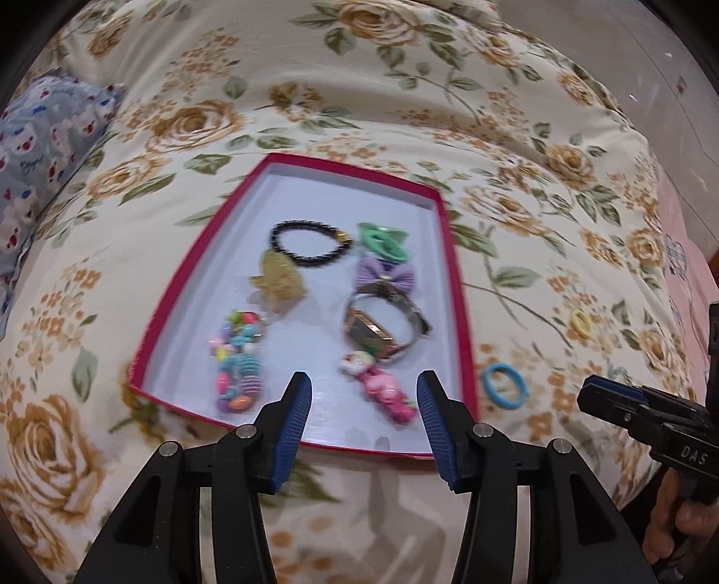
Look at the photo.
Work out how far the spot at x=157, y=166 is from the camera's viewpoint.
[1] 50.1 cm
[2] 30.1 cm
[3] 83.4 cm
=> [2] 30.1 cm
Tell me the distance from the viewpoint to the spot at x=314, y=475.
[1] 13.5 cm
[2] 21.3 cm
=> [1] 13.5 cm
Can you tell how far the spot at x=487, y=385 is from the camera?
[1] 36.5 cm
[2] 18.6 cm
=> [2] 18.6 cm
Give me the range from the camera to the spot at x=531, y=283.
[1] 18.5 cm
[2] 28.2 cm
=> [2] 28.2 cm
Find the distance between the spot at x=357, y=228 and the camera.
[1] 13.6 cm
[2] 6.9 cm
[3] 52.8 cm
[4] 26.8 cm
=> [4] 26.8 cm
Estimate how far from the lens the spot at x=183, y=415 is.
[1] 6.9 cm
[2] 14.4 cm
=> [2] 14.4 cm
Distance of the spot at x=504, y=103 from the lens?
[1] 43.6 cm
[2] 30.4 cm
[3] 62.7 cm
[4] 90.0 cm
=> [1] 43.6 cm
